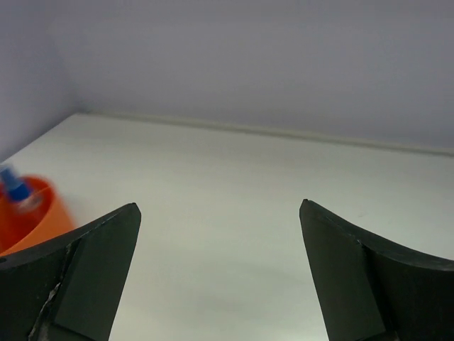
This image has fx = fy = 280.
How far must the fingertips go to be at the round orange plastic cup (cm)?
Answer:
30.1
